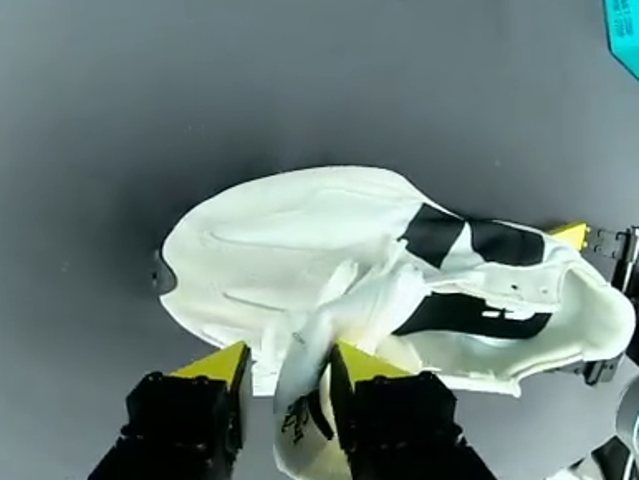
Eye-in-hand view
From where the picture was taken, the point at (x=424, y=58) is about 19.6 cm away.
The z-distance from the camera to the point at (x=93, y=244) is 18.2 cm.
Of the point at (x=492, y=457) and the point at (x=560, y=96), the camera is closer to the point at (x=560, y=96).
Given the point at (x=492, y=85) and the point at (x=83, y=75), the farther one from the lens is the point at (x=492, y=85).
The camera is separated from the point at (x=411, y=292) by 12.2 cm.
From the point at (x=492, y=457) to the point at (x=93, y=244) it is 48.6 cm.
